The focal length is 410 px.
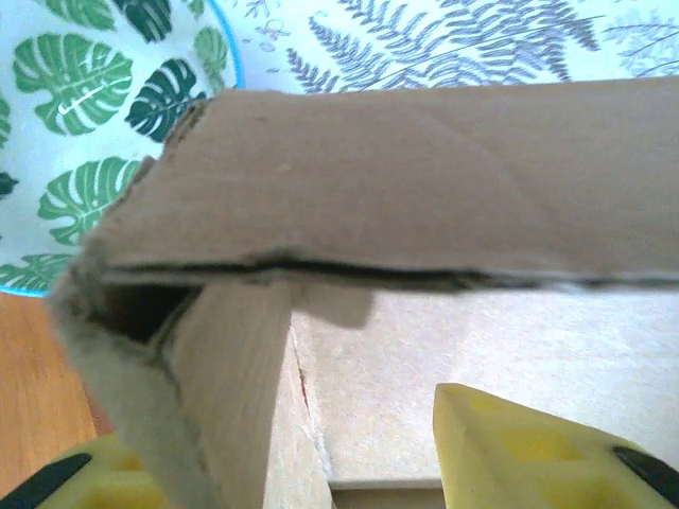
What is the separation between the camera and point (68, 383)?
0.527ft

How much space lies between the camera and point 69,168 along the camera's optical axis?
17.5 centimetres

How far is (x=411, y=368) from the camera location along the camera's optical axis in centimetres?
14.8

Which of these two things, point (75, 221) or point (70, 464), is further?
point (75, 221)

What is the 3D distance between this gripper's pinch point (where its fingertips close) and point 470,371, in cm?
7.3

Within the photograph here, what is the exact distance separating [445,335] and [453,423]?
0.070 meters

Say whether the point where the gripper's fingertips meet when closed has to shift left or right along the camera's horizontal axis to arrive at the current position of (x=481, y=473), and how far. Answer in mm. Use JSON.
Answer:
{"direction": "right", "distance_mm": 19}

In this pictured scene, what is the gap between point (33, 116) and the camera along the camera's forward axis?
6.67 inches

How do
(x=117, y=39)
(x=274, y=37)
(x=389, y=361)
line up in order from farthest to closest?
(x=274, y=37), (x=117, y=39), (x=389, y=361)

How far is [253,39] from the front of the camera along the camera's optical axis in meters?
0.189

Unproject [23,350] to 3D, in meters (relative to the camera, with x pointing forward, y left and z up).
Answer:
(0.163, 0.127, -0.038)

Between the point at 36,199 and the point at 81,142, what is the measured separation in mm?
31

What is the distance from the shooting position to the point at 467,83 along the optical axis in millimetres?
181

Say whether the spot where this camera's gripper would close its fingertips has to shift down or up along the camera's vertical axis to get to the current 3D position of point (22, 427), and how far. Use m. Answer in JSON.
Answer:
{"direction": "down", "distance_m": 0.033}

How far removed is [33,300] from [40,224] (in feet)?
0.103

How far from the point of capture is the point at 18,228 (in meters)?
0.151

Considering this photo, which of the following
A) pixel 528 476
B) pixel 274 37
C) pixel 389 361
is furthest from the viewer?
pixel 274 37

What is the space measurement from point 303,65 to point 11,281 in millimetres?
141

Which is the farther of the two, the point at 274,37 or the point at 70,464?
the point at 274,37

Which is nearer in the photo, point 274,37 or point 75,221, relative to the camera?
point 75,221

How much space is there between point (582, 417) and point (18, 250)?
21.4cm

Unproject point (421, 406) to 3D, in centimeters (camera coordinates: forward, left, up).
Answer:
(15.3, -2.9, -5.6)

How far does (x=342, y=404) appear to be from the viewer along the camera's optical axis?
15.3 cm

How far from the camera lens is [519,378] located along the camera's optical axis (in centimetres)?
14.9

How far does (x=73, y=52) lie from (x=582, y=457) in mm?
213

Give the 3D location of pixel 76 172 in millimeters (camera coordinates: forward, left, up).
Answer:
(176, 114, 36)

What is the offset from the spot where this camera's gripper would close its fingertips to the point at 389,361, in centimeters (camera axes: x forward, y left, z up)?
(5.3, -1.5, -0.3)
